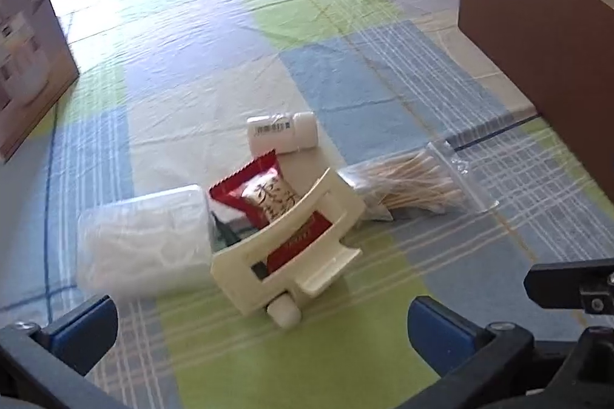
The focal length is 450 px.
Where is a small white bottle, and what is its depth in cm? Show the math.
Position in the image: (283, 133)
Opposite edges: (247, 137), (317, 129)
Apparent size = sqrt((317 - 247)^2 + (137 - 129)^2) = 70 px
True size: about 4.7 cm
Depth = focal length * true size / apparent size = 450 * 4.7 / 70 = 30.2 cm
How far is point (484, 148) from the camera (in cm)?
29.6
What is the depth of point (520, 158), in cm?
28.5
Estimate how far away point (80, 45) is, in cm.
47.4
